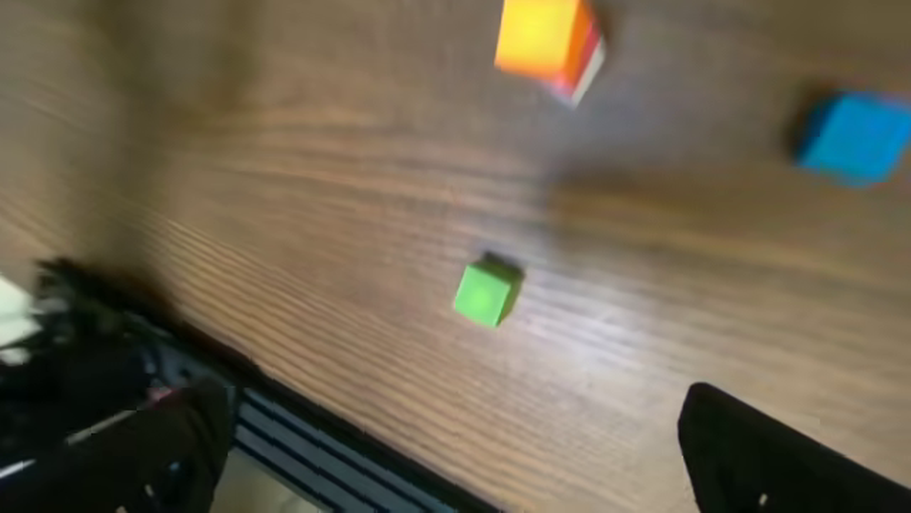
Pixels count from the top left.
the orange cube at pixel (548, 42) horizontal side vs hand: Right.
delta to the blue cube at pixel (854, 136) (gripper frame): 6 inches right; 1 inch up; 4 inches forward.
the green cube at pixel (484, 291) separation from fingertips: 6 inches.
